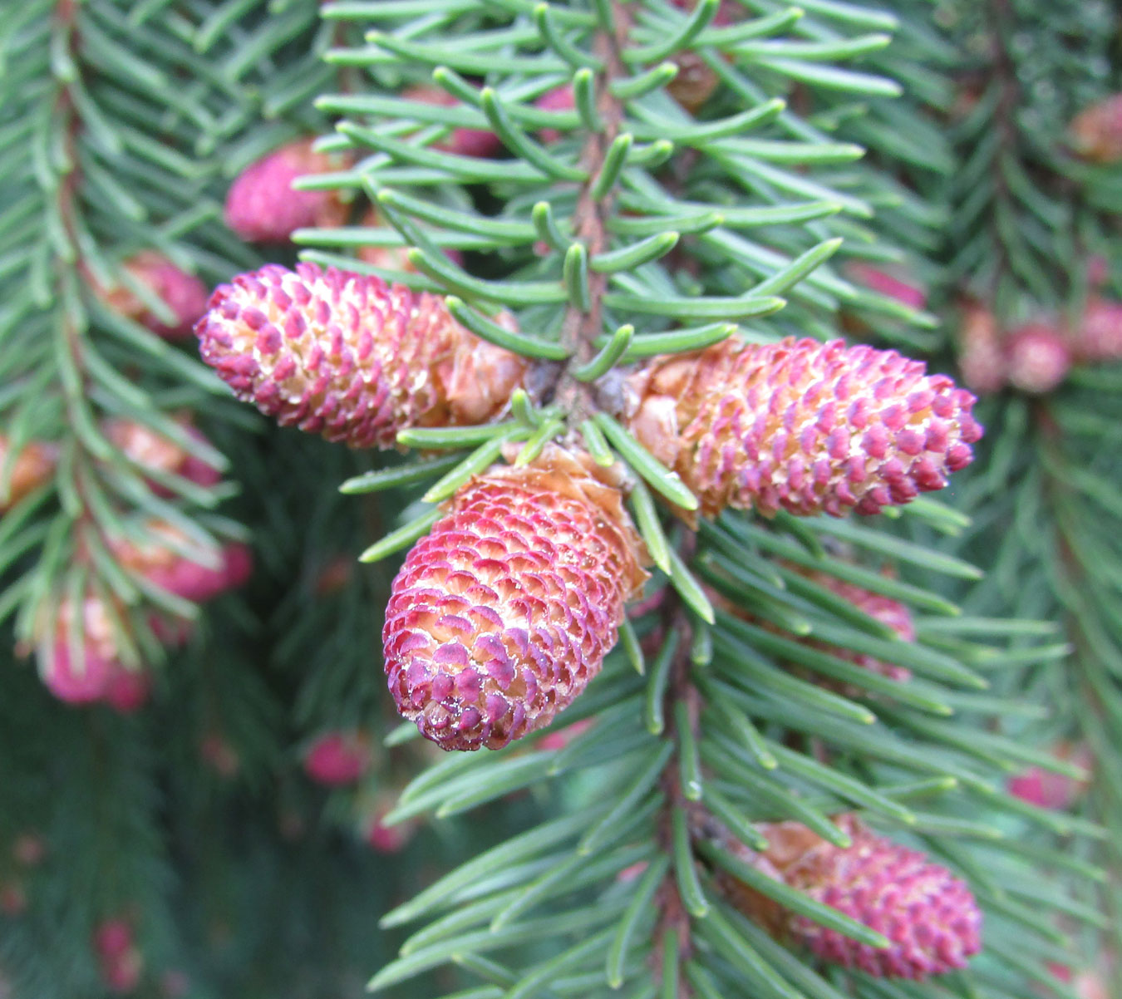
Tell me the distance between the camera and the pink spruce cone located at (800,425).
[A] 10.2 centimetres
[B] 5.2 centimetres
[A]
Let me know the length of the pink spruce cone located at (800,425).
[A] 2.5 centimetres
[B] 3.6 centimetres
[A]
Can the hand, opened 3 centimetres, get around the pink spruce cone located at (800,425)?
[A] Yes
[B] No
[A]
